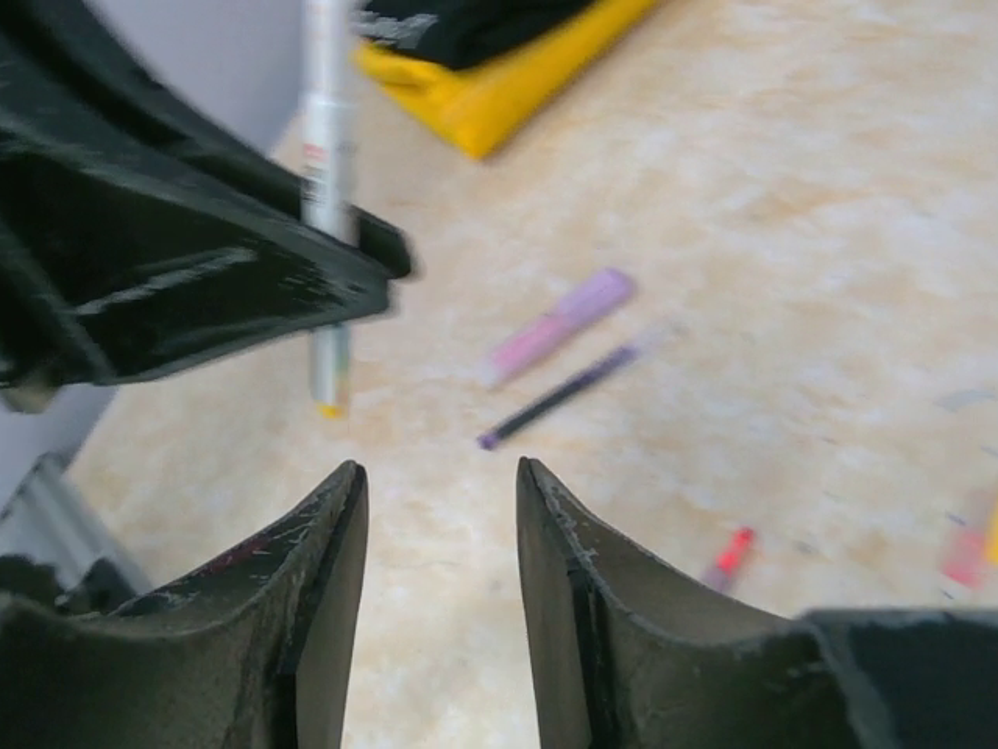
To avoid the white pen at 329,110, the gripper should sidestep right.
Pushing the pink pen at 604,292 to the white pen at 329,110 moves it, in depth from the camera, closer
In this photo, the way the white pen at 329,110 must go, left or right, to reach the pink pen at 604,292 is right.
